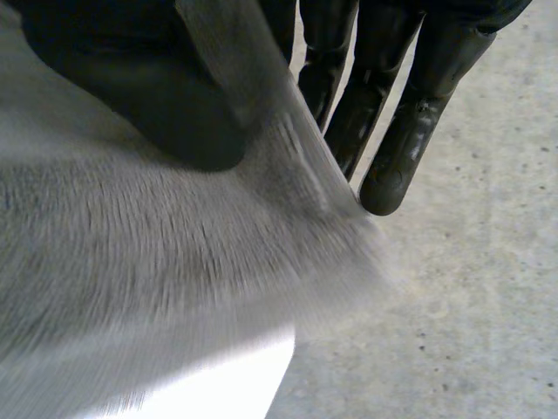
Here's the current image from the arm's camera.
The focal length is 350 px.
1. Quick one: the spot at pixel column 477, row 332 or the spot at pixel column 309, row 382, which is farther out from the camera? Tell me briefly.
the spot at pixel column 309, row 382
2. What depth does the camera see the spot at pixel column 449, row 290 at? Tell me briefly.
52.1 centimetres.
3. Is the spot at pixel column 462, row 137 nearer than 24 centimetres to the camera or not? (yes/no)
No.
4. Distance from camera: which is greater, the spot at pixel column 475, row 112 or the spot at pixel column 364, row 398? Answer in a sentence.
My answer is the spot at pixel column 364, row 398.
